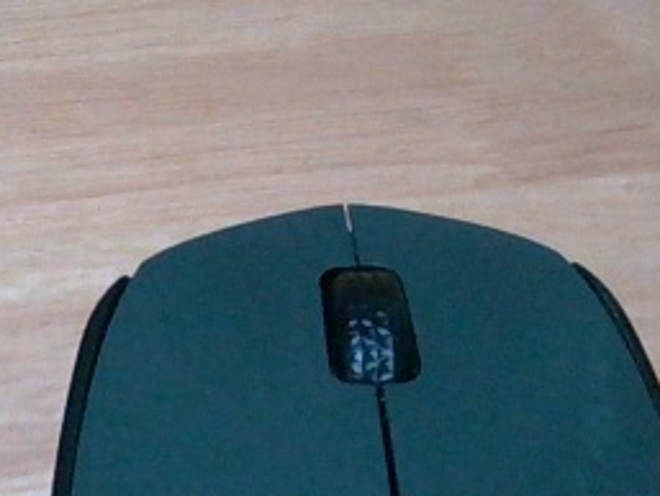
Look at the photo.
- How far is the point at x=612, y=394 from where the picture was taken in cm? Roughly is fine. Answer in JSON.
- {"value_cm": 9}
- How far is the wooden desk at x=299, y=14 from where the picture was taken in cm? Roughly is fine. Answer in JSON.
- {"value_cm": 23}
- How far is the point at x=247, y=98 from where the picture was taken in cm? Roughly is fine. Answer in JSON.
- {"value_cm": 21}
